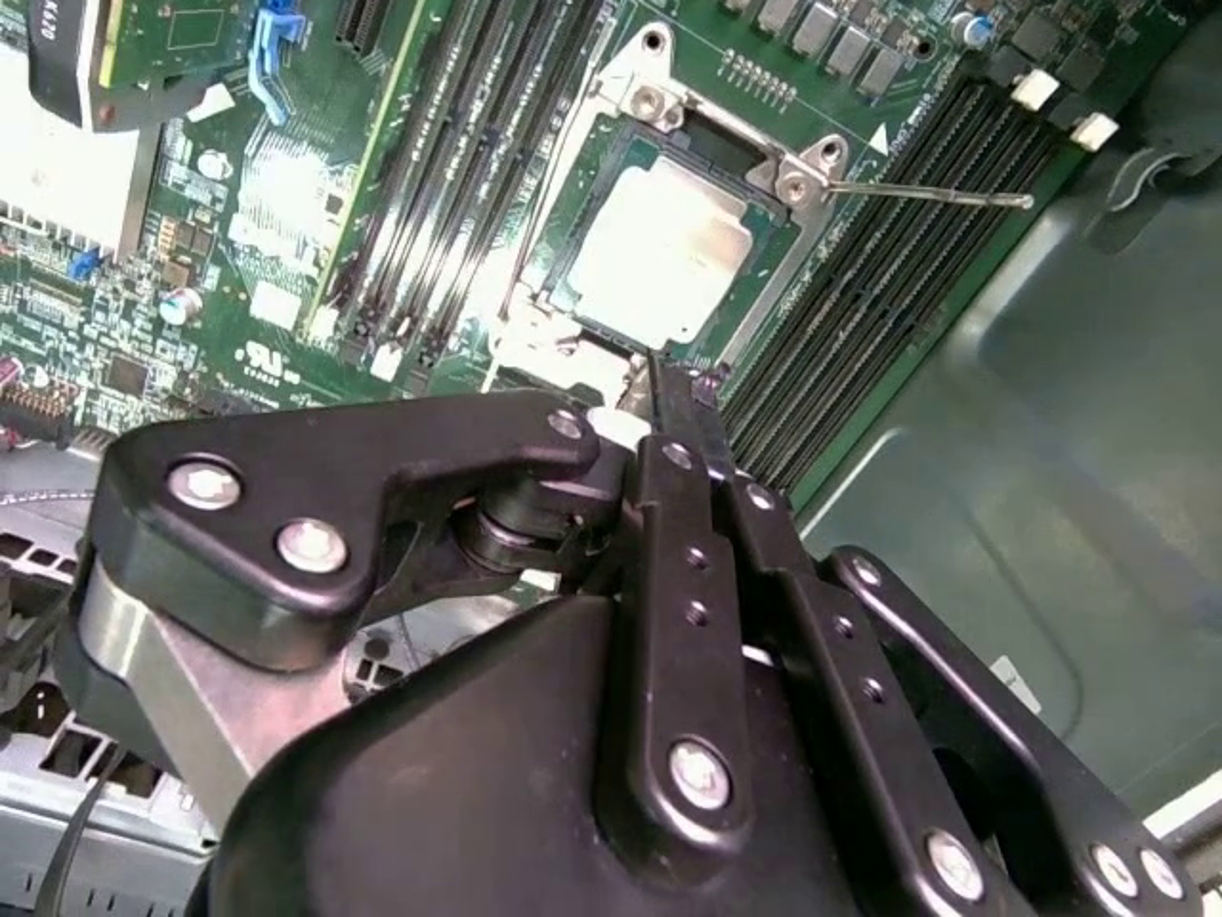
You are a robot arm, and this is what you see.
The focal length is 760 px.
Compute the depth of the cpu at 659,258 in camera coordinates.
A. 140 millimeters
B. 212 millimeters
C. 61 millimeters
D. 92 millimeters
B
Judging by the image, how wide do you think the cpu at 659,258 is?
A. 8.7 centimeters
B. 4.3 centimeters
B
